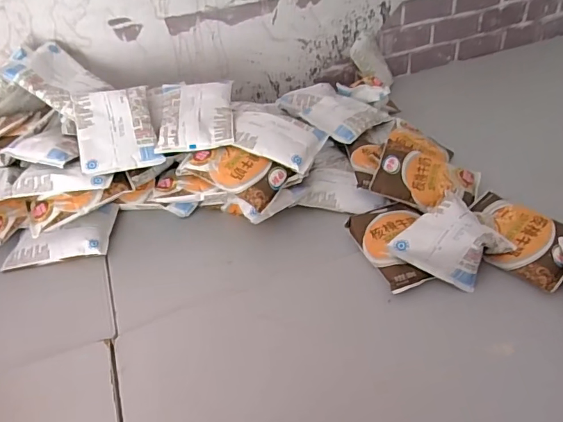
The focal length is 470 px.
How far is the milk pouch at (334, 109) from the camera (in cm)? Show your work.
Edge pixels: (277, 100), (391, 118)
Real size ≈ 17.4 cm
Size in pixels = sqrt((391 - 277)^2 + (118 - 100)^2) = 115 px
Depth = focal length * real size / size in pixels = 470 * 17.4 / 115 = 71.1 cm
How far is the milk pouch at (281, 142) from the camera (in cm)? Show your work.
Edge pixels: (233, 114), (319, 151)
Real size ≈ 11.7 cm
Size in pixels = sqrt((319 - 233)^2 + (151 - 114)^2) = 94 px
Depth = focal length * real size / size in pixels = 470 * 11.7 / 94 = 58.5 cm
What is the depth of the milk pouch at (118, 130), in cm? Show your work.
Edge pixels: (77, 138), (153, 127)
Real size ≈ 9.8 cm
Size in pixels = sqrt((153 - 77)^2 + (138 - 127)^2) = 77 px
Depth = focal length * real size / size in pixels = 470 * 9.8 / 77 = 59.8 cm
